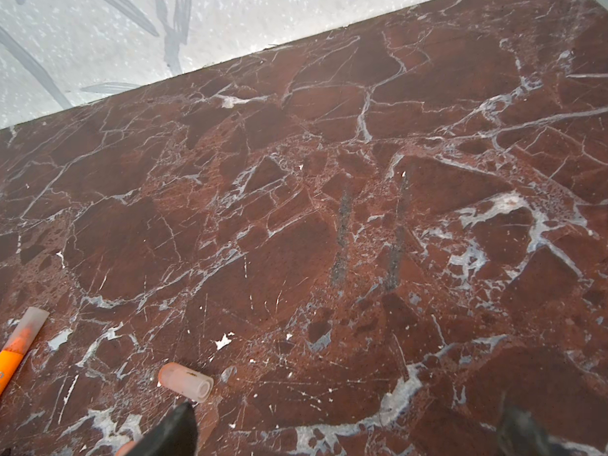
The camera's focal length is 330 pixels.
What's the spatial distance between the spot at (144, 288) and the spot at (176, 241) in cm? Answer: 4.7 centimetres
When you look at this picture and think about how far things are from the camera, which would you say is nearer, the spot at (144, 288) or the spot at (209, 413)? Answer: the spot at (209, 413)
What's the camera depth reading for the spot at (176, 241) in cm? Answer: 33.2 centimetres
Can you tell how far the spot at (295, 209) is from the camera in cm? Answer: 30.6 centimetres
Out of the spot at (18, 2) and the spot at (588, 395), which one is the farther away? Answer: the spot at (18, 2)
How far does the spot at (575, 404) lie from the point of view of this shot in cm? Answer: 16.4 centimetres
